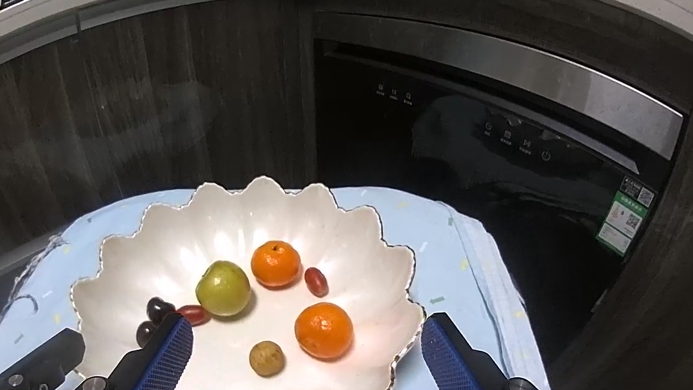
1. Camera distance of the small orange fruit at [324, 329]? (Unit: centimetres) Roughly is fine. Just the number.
24
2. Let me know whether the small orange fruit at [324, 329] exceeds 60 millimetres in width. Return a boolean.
False
